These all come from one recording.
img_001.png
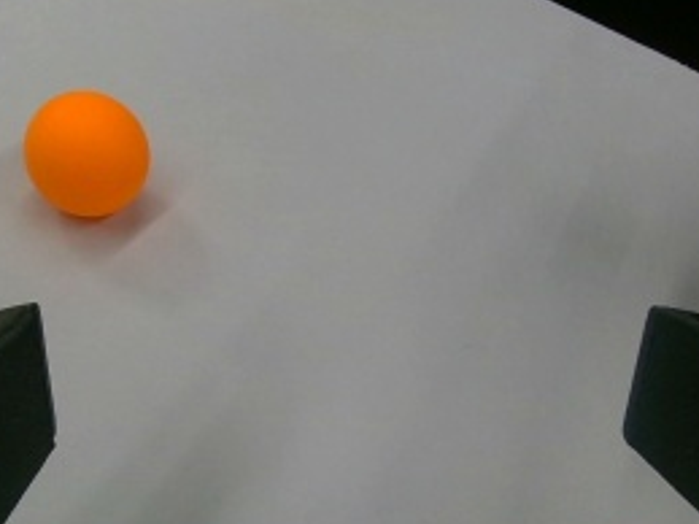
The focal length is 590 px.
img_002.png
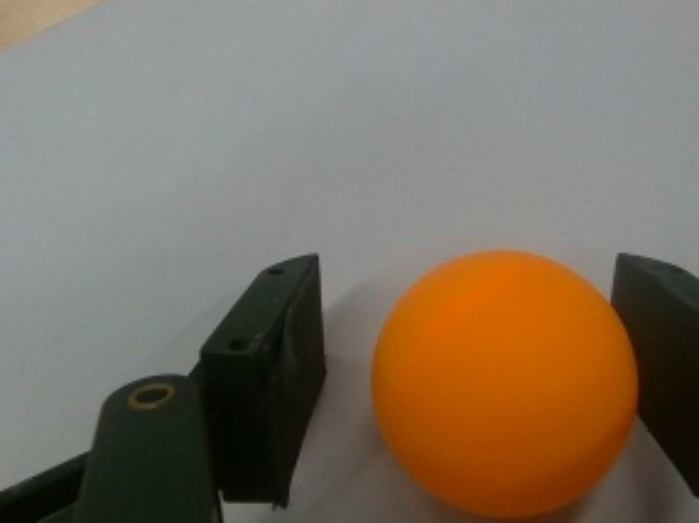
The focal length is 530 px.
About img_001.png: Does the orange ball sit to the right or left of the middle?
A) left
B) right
A) left
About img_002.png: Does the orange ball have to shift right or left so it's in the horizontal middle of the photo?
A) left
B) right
A) left
